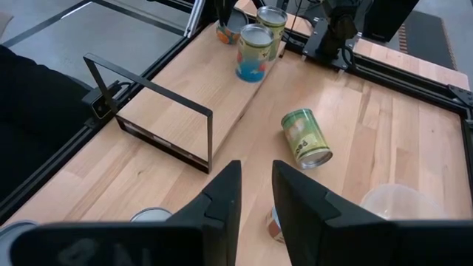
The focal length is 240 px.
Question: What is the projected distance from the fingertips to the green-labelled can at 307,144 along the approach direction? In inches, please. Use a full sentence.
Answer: The axial distance from the jaws to the green-labelled can at 307,144 is 11.4 in.

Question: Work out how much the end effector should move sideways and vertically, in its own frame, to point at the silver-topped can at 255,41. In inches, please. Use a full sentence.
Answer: It's 1.0 in right and 2.3 in up in the gripper's frame.

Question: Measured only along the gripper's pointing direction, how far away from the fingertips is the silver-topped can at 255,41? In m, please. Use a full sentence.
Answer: Along the tool axis, the silver-topped can at 255,41 sits beyond the tool tip by 0.383 m.

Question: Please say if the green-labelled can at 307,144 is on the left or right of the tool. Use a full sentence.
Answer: For alignment with the green-labelled can at 307,144, the direction of travel is right.

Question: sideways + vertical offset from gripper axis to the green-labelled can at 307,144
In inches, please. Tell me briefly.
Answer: It's 4.6 in right and 4.4 in down.

